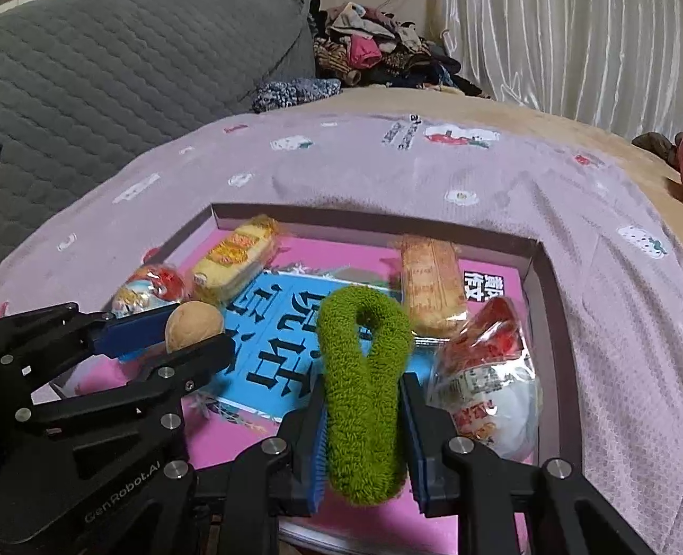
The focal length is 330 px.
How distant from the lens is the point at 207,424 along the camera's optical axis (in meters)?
0.16

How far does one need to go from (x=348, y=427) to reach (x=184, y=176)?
47.8 centimetres

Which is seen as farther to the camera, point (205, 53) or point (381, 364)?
point (205, 53)

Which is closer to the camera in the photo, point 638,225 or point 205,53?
point 638,225

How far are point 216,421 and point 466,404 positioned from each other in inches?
5.16

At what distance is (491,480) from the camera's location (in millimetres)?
56

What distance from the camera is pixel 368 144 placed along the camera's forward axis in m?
0.48

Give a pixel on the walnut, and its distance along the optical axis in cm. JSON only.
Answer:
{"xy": [192, 325], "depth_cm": 14.7}

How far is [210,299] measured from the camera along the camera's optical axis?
8.66 inches

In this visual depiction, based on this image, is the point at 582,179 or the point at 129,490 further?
the point at 582,179

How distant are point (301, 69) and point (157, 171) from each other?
108.7 cm

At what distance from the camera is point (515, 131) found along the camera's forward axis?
653mm

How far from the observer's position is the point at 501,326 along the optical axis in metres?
0.13

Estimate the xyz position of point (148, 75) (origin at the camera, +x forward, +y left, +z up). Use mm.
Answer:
(618, 516, 534)

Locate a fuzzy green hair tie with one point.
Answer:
[363, 396]

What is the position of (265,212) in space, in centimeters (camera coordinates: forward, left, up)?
(29.1, 7.0, 6.0)

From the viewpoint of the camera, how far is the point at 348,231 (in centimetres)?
27.6

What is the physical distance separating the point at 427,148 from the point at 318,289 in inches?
13.51

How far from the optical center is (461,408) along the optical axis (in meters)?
0.12
